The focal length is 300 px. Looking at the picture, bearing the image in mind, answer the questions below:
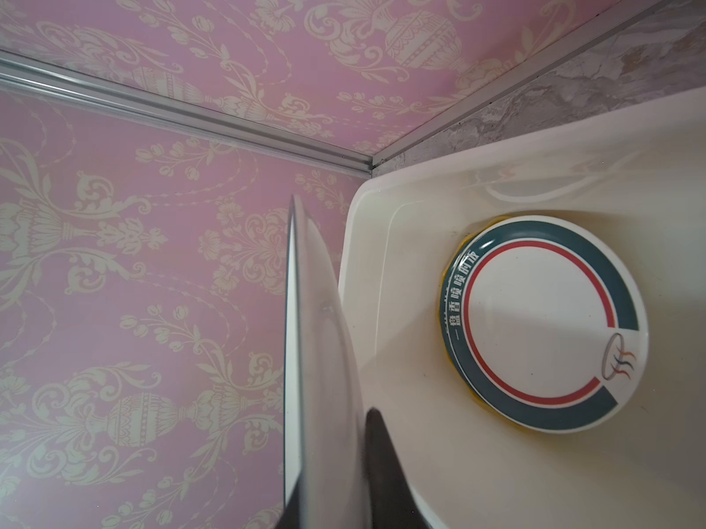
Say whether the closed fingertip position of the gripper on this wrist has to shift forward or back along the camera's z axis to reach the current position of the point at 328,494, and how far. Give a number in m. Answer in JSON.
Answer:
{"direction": "back", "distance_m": 0.029}

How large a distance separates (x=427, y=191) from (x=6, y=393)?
61.9cm

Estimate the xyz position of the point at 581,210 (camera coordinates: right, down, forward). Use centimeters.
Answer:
(18.1, -4.0, 23.8)

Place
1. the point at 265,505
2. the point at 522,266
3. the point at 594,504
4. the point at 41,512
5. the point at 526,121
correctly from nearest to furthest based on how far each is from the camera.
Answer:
the point at 594,504 < the point at 522,266 < the point at 526,121 < the point at 41,512 < the point at 265,505

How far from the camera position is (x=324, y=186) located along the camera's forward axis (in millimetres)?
660

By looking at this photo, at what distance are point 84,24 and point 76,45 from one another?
5.6 centimetres

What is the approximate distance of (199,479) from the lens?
0.534 m

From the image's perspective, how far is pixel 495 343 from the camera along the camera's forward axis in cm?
31.3

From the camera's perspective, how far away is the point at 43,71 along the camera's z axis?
16.31 inches

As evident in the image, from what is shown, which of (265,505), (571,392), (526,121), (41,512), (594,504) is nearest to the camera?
(594,504)

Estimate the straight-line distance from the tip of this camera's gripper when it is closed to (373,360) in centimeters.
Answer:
26.2

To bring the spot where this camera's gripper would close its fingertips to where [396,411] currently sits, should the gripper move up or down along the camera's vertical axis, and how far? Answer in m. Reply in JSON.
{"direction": "down", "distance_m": 0.091}

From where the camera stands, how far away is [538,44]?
1.117ft

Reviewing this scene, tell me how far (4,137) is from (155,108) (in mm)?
198

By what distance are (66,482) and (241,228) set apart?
447 mm

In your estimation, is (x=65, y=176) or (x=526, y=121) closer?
(x=526, y=121)

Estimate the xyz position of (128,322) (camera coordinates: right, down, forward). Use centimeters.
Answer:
(-36.9, 8.8, 48.4)

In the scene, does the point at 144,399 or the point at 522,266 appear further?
the point at 144,399

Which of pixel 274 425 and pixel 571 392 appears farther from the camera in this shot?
pixel 274 425

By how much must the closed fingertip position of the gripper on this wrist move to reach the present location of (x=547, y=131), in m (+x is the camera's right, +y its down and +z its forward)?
(0.100, -0.111, 0.054)

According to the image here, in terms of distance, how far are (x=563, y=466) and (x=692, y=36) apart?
0.337 metres

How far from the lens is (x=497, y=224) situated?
305mm

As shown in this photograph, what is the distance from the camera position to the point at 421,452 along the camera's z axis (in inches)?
10.10

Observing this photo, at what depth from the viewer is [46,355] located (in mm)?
435

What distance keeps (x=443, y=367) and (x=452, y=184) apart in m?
0.227

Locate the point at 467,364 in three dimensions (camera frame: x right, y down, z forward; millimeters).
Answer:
(127, 103, 333)

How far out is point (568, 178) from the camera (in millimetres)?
177
